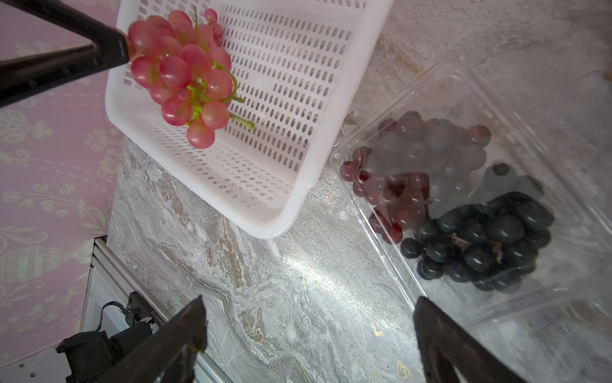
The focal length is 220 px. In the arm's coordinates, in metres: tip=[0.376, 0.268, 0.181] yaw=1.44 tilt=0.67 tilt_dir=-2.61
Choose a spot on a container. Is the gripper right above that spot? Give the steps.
Container: at (434, 148)
Where the gripper would land: (371, 242)
Error right in the picture: about 0.059 m
Error up in the picture: about 0.083 m
Picture right, in the arm's axes = (cos(yaw), sin(yaw)) = (cos(1.44), sin(1.44)) = (0.130, 0.991)
Picture up, in the arm's axes = (-sin(yaw), cos(yaw)) = (-0.991, 0.130)
Move = error right * picture right + error up * picture up = 0.059 * (0.130, 0.991) + 0.083 * (-0.991, 0.130) = (-0.075, 0.069) m
New position = tip + move = (0.376, 0.268) + (-0.075, 0.069) = (0.301, 0.337) m
Length of the move = sqrt((-0.075)^2 + 0.069^2) = 0.102 m
Lined up (within 0.02 m)? 0.102 >= 0.02, so no
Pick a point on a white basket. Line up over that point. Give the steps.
White basket: at (298, 47)
Where the gripper would land: (371, 242)
Error right in the picture: about -0.089 m
Error up in the picture: about 0.230 m
Picture right, in the arm's axes = (cos(yaw), sin(yaw)) = (cos(1.44), sin(1.44)) = (0.130, 0.991)
Picture up, in the arm's axes = (-sin(yaw), cos(yaw)) = (-0.991, 0.130)
Move = error right * picture right + error up * picture up = -0.089 * (0.130, 0.991) + 0.230 * (-0.991, 0.130) = (-0.240, -0.058) m
New position = tip + move = (0.376, 0.268) + (-0.240, -0.058) = (0.136, 0.210) m
Length of the move = sqrt((-0.240)^2 + (-0.058)^2) = 0.247 m
Already lined up (within 0.02 m)? 0.247 >= 0.02, so no
